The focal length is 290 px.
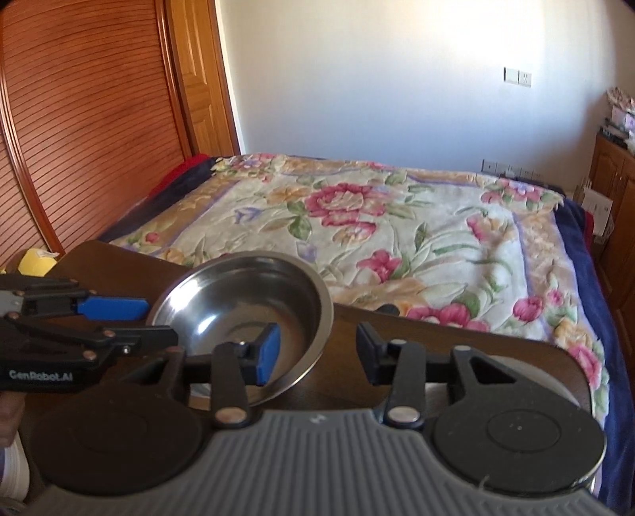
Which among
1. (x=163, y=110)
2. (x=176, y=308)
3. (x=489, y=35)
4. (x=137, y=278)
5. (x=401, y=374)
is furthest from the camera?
(x=489, y=35)

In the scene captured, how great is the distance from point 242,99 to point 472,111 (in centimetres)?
158.6

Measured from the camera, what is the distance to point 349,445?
0.04m

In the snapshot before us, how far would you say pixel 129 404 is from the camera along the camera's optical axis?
0.05 m

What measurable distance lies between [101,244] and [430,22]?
179.4 cm

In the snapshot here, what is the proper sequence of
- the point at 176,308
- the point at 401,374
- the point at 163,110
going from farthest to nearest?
1. the point at 163,110
2. the point at 176,308
3. the point at 401,374

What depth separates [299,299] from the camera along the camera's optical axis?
0.18 metres

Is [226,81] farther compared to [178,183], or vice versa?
[226,81]

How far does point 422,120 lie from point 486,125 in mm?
396

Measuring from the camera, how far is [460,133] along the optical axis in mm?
1495

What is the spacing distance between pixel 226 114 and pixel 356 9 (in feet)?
3.97

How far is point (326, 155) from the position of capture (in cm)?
194.8

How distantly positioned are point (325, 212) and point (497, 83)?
4.406 ft

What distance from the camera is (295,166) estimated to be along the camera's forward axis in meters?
1.20

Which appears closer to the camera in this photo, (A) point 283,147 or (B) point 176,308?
(B) point 176,308

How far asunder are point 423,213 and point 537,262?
0.37 m

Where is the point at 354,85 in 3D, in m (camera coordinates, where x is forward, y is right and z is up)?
(1.567, 0.208, 1.075)

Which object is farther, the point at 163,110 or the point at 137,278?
the point at 163,110

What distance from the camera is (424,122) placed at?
1.55m

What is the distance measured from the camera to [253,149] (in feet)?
7.02

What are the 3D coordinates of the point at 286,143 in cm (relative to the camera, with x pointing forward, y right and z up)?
(200.4, -24.6, 84.5)

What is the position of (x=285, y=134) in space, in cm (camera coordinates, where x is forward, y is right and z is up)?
(196.5, -24.6, 90.3)

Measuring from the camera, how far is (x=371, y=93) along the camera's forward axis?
1564 mm
